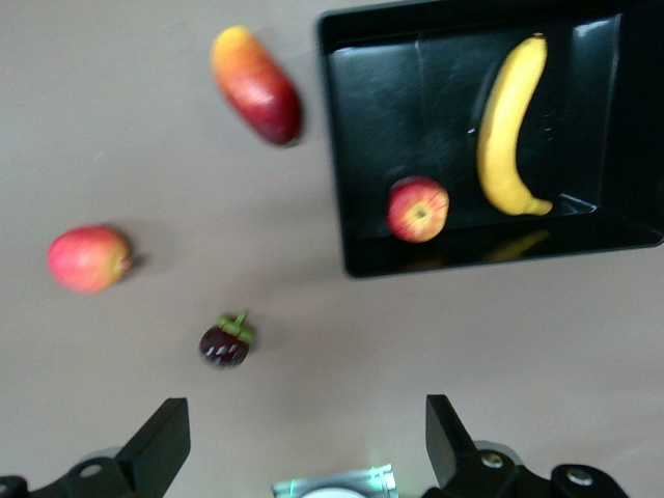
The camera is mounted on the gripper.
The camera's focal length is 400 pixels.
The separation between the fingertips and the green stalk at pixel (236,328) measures 36.5 cm.
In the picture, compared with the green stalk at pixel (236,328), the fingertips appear lower.
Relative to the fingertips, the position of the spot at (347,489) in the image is lower.
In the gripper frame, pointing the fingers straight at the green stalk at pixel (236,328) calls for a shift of 11.6 cm to the left and 6.3 cm down.
